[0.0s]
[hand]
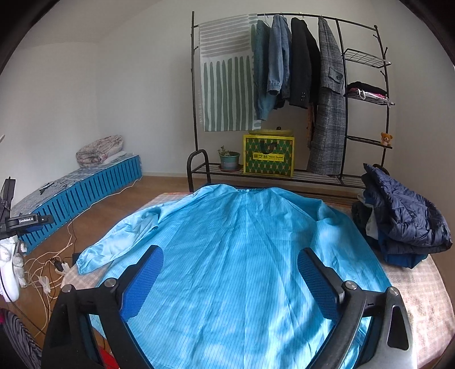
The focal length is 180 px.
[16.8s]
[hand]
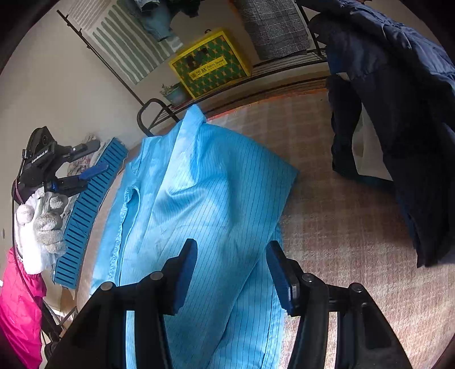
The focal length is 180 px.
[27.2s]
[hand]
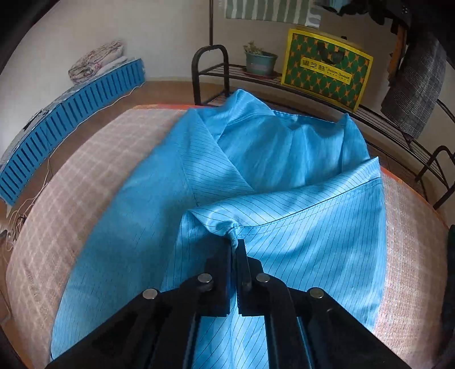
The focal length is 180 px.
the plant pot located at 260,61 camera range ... 59 centimetres
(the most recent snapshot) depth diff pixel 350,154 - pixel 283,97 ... -77 centimetres
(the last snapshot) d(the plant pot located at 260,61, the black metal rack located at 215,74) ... 23 centimetres
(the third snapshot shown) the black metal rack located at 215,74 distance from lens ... 70 centimetres
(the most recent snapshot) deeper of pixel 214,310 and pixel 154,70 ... Pixel 154,70
